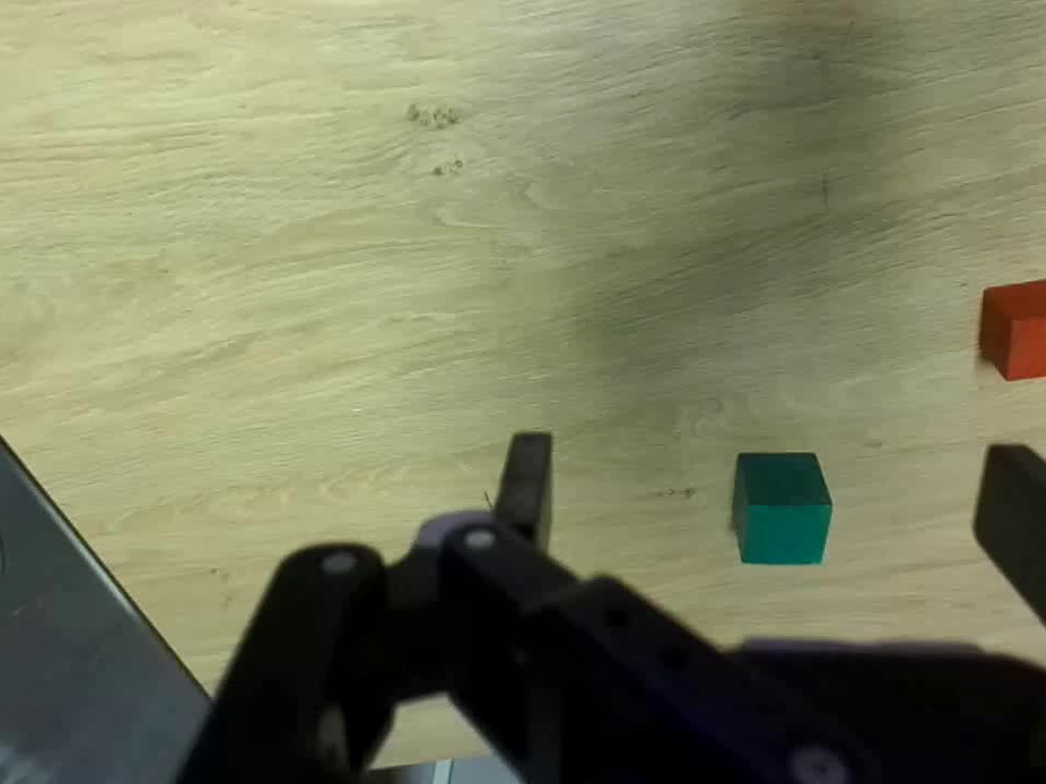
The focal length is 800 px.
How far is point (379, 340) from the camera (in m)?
0.463
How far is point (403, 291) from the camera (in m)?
0.446
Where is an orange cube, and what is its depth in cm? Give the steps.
Location: (1035, 329)
Opposite edges: (1028, 282), (1038, 378)
Apparent size = sqrt((1038 - 1028)^2 + (378 - 282)^2) = 97 px
Actual size: about 5.4 cm
Depth = focal length * actual size / apparent size = 800 * 5.4 / 97 = 44.5 cm
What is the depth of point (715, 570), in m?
0.571
